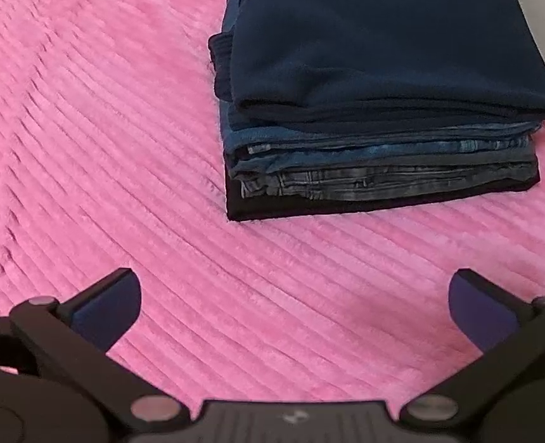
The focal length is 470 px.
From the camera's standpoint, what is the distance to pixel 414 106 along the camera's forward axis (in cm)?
38.6

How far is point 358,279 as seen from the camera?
0.422m

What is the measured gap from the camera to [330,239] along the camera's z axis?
0.442 m

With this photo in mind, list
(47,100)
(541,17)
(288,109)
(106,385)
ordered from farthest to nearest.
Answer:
1. (47,100)
2. (541,17)
3. (288,109)
4. (106,385)

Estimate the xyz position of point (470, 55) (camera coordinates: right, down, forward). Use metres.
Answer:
(0.185, -0.151, 0.386)

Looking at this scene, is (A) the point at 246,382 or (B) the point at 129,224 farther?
(B) the point at 129,224

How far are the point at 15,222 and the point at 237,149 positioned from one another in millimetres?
281

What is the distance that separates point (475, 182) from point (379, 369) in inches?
7.91

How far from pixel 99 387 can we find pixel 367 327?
35.7cm

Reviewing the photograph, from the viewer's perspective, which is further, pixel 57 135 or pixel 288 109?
pixel 57 135

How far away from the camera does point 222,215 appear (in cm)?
46.2

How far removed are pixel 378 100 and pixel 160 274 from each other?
0.258 m

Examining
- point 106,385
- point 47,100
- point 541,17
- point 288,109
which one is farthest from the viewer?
point 47,100

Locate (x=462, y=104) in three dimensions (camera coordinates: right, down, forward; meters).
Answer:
(0.170, -0.101, 0.383)

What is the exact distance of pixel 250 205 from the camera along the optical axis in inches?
17.94

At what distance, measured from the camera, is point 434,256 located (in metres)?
0.424

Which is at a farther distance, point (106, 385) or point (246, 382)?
point (246, 382)

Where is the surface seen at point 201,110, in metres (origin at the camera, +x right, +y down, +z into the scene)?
(-0.083, -0.126, 0.521)

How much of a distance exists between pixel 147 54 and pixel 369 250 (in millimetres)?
381

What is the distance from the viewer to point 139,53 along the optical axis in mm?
575

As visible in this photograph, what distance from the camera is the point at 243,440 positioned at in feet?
0.191

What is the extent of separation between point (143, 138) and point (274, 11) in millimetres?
210

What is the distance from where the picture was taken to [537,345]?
74 millimetres
